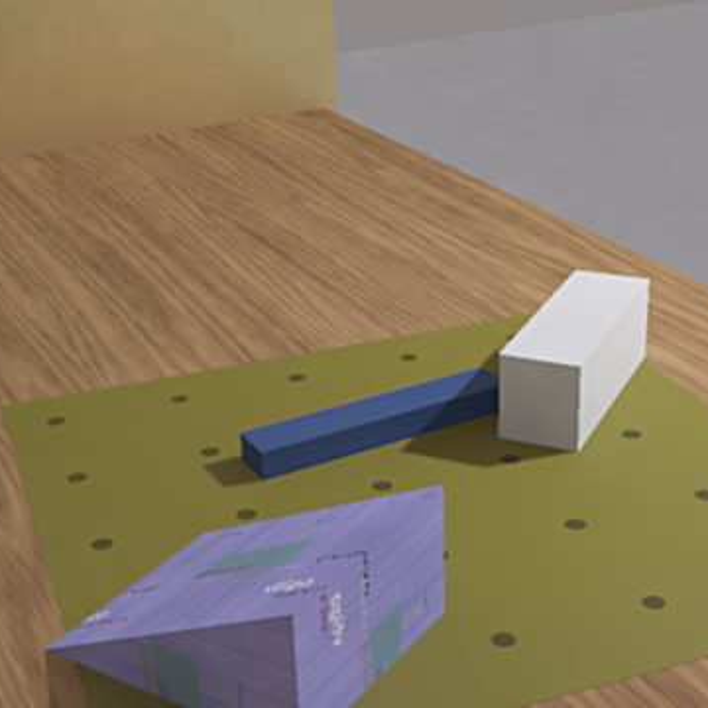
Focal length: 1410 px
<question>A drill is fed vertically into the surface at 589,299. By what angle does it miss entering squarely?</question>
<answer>0 degrees.</answer>
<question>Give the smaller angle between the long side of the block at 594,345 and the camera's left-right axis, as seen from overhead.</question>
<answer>64 degrees.</answer>
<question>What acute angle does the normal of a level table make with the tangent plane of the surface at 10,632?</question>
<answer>90 degrees.</answer>
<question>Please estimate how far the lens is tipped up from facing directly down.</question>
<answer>66 degrees.</answer>
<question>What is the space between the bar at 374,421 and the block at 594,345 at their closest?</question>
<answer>0.006m.</answer>
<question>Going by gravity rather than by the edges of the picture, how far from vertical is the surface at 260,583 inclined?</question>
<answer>65 degrees.</answer>
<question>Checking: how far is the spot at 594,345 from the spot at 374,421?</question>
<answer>0.100m.</answer>
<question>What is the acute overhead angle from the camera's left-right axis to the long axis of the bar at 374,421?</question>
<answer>29 degrees.</answer>
